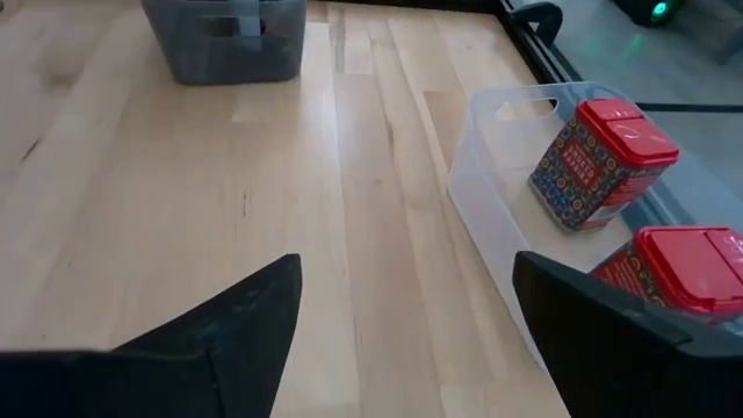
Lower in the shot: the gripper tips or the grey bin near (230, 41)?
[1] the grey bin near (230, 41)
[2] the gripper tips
2
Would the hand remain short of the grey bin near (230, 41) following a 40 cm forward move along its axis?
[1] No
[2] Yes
1
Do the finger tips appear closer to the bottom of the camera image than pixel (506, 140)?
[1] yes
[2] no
1
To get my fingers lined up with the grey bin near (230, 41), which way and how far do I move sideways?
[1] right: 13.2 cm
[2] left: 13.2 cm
2
